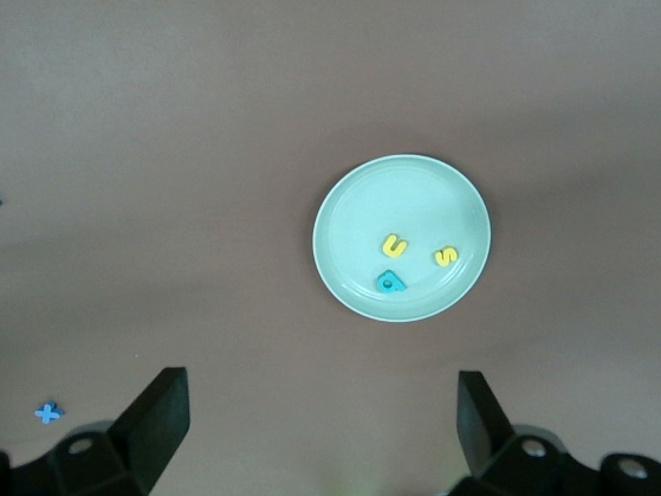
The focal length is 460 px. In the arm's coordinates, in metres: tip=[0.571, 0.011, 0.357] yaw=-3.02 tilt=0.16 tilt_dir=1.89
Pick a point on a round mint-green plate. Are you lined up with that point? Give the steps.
Round mint-green plate: pixel (344, 200)
Spot straight below the gripper: (334, 184)
Offset right in the picture ≈ 0.010 m
Offset up in the picture ≈ -0.021 m
Picture right, in the arm's axes = (cos(yaw), sin(yaw)) = (cos(-3.02), sin(-3.02)) = (-0.993, -0.121)
Picture up, in the arm's axes = (-sin(yaw), cos(yaw)) = (0.121, -0.993)
Move = offset right × picture right + offset up × picture up = 0.010 × (-0.993, -0.121) + (-0.021) × (0.121, -0.993) = (-0.012, 0.020) m
Goal = tip + move = (0.571, 0.011) + (-0.012, 0.020) = (0.559, 0.031) m
Length of the move = √((-0.012)² + 0.020²) = 0.023 m
Lined up (within 0.02 m)? 0.023 ≥ 0.02, so no
